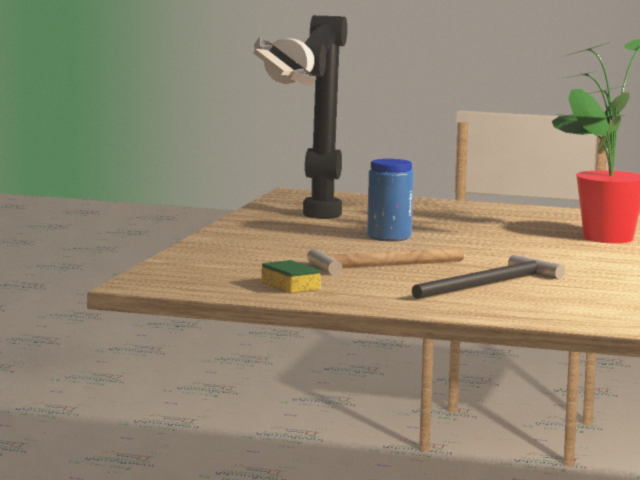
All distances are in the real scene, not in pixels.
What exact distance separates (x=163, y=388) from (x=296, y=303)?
2.407 meters

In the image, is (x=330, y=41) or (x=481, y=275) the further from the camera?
(x=330, y=41)

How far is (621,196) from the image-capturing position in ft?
12.068

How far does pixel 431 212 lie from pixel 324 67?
0.471 metres

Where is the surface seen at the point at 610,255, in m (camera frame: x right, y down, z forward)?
(0.551, 0.029, 3.598)

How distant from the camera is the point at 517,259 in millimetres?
3435

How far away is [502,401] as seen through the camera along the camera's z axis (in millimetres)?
5446

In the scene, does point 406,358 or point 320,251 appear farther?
point 406,358

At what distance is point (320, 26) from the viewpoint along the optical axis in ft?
12.543

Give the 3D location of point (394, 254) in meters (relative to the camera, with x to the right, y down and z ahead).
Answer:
(0.136, 0.026, 3.457)

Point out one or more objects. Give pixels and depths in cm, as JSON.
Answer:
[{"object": "jar", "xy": [390, 200], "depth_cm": 366.2}]

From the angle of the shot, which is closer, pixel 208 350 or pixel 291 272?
pixel 291 272

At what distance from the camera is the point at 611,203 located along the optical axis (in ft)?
12.084

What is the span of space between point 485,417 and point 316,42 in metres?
1.859

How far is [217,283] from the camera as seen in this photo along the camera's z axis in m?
3.288

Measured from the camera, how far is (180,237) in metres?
7.686

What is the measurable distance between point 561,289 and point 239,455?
1.783m

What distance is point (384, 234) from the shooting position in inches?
144.74
